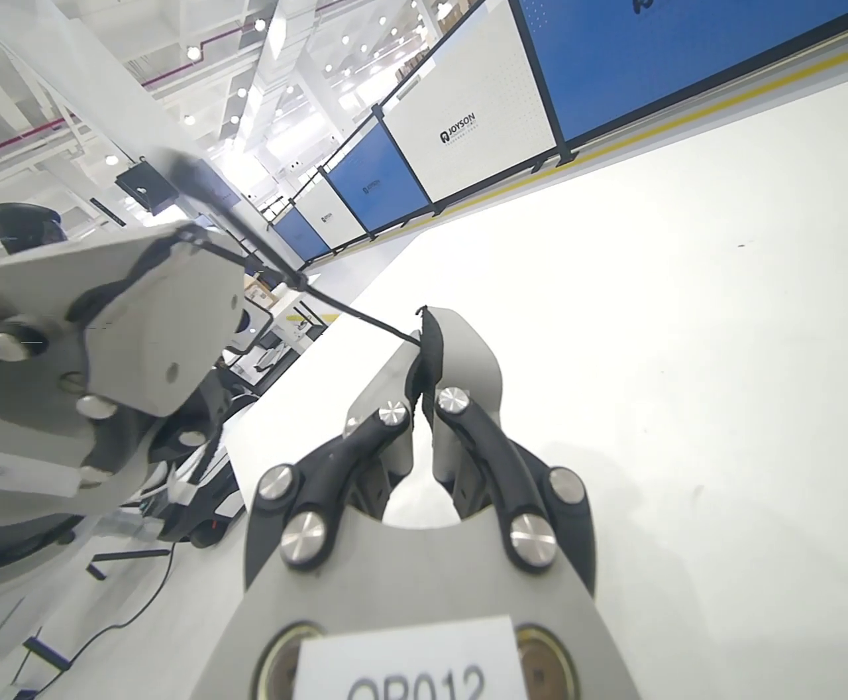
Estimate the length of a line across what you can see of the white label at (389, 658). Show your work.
Actual span ≈ 3.1 cm
Edges: (299, 658), (518, 658)
Span in pixels = 518 - 299 = 219 px
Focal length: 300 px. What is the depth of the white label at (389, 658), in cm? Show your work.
Depth = focal length × actual span / span in pixels = 300 × 3.1 / 219 = 4.2 cm
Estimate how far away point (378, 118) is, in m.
2.57
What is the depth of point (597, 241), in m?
0.30
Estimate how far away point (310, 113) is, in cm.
492.2
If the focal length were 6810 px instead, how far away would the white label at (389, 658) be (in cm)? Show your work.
Depth = focal length × actual span / span in pixels = 6810 × 3.1 / 219 = 96.4 cm
